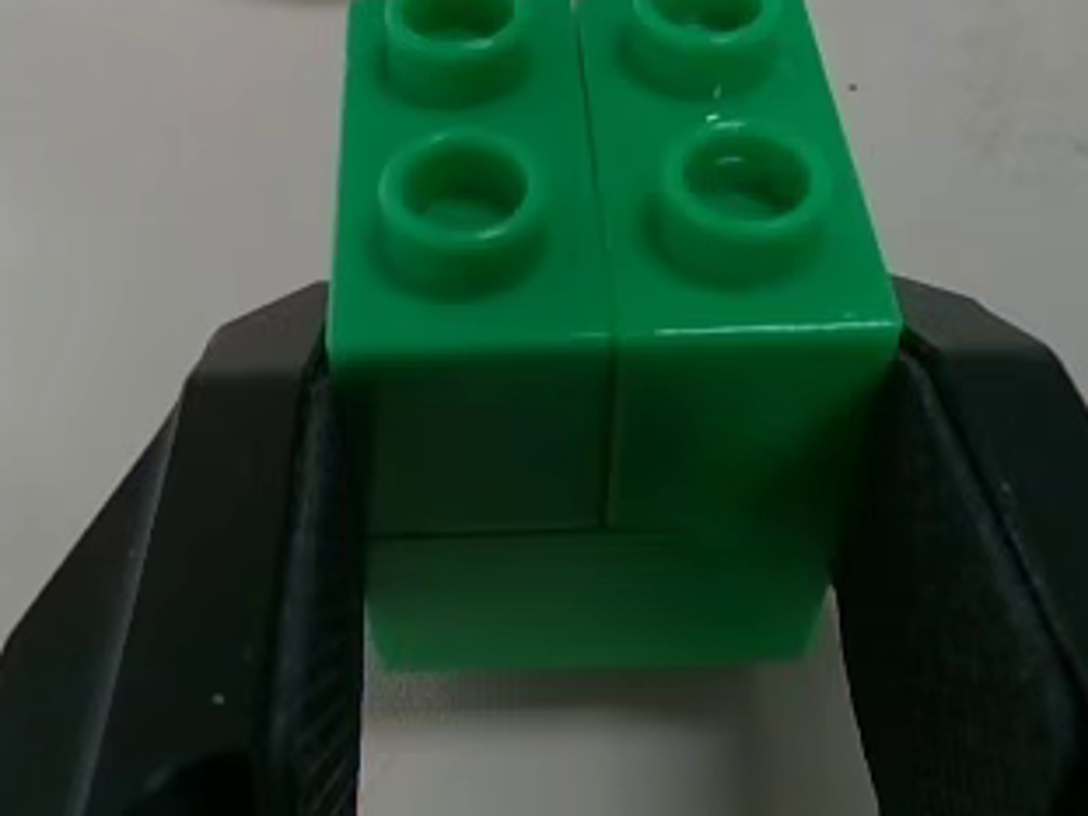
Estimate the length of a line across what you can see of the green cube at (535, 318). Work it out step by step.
Physical span ~ 3.1 cm
Opposite edges: (329, 327), (895, 303)
Apparent span = sqrt((895 - 329)**2 + (327 - 303)**2) = 567 px
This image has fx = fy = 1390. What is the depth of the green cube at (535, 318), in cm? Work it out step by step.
Depth = focal length * physical span / apparent span = 1390 * 3.1 / 567 = 7.6 cm
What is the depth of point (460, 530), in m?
0.087
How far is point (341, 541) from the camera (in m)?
0.078
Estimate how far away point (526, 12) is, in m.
0.089
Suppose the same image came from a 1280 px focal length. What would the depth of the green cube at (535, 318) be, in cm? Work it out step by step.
Depth = focal length * physical span / apparent span = 1280 * 3.1 / 567 = 7.0 cm
